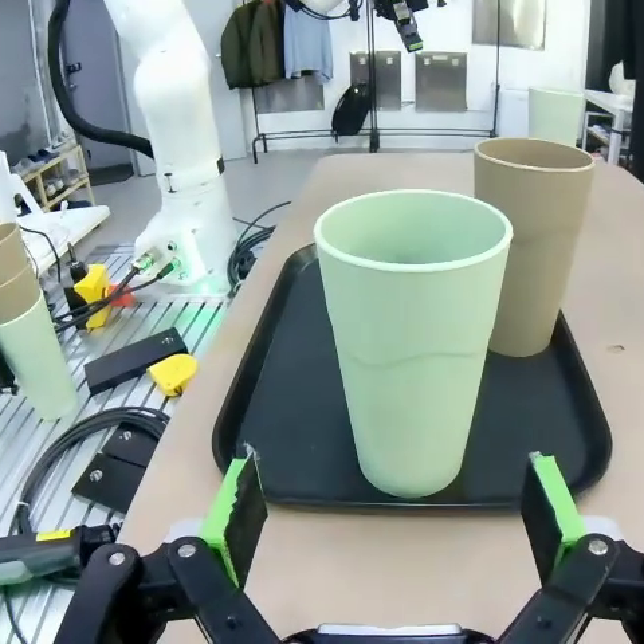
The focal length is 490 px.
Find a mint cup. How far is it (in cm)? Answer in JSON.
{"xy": [392, 287], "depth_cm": 18.1}
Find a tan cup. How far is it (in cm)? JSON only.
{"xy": [535, 180], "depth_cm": 28.3}
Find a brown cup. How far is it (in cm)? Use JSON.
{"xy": [14, 298], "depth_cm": 42.2}
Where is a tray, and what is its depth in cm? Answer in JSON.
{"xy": [285, 403], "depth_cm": 34.6}
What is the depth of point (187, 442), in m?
0.315
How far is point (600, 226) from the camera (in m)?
0.604
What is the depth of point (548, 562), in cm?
10.3
